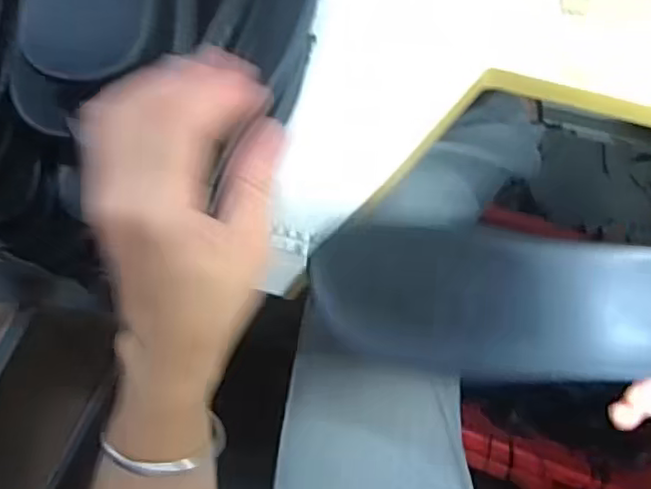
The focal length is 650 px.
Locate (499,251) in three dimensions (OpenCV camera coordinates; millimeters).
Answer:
(100, 4, 360)

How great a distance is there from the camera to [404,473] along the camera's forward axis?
524 millimetres

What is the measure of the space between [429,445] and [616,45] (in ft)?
1.15

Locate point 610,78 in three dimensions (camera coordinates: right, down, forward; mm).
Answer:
(210, -122, 462)

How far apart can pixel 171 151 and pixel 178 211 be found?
0.079 ft

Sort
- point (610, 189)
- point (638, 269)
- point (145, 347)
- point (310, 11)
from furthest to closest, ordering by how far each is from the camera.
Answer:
1. point (610, 189)
2. point (310, 11)
3. point (638, 269)
4. point (145, 347)

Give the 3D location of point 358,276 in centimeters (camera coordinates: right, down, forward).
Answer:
(2.1, 2.0, 39.6)

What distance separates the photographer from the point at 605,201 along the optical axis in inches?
46.46

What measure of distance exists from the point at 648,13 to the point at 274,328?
44.9 cm

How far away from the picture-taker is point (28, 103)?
404 mm

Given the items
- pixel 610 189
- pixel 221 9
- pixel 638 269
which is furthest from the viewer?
pixel 610 189

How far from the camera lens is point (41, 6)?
14.32 inches

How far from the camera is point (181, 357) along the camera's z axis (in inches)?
11.75

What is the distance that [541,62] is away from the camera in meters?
0.48

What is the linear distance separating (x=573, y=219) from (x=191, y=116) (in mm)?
1069

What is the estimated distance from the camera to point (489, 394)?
1.08 metres

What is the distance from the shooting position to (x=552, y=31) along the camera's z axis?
0.48m

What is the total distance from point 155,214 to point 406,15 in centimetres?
32.2

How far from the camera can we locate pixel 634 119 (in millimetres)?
467

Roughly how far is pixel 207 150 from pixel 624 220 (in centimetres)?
108.9

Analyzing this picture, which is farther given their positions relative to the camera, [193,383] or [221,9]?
[221,9]

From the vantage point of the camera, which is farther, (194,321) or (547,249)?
(547,249)

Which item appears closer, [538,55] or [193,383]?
[193,383]
